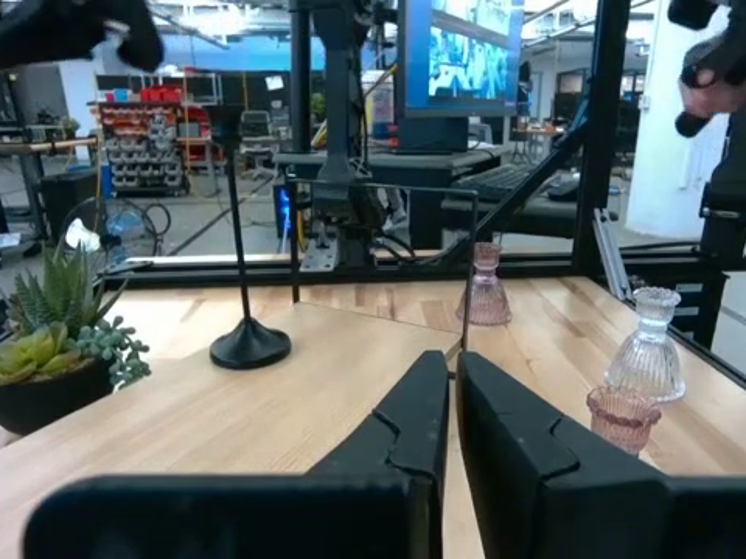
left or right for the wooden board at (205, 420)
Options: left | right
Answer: left
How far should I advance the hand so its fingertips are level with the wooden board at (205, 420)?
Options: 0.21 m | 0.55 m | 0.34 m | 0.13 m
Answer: 0.21 m
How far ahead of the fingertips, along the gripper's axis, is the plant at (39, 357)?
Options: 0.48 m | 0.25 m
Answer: 0.25 m
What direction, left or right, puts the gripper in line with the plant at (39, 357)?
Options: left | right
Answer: left
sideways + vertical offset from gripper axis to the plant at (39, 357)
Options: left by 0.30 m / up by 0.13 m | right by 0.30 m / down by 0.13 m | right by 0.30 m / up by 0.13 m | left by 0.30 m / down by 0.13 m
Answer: left by 0.30 m / down by 0.13 m
